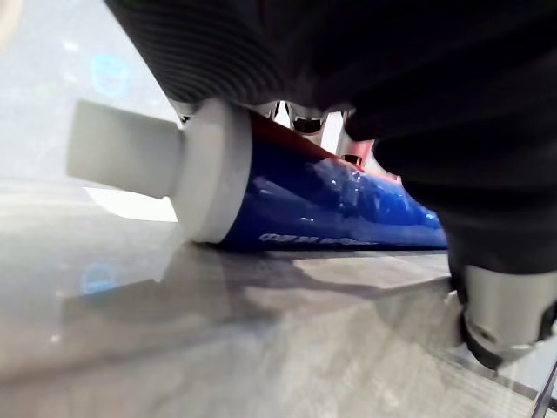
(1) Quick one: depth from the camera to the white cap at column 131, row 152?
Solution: 0.065 meters
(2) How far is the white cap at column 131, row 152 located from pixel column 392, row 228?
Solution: 0.095 meters
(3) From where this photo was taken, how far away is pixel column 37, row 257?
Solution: 0.059 meters
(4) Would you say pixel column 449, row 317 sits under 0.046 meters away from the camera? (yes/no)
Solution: no
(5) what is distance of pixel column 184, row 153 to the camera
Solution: 0.069 meters
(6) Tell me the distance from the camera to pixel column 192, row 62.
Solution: 0.061 meters
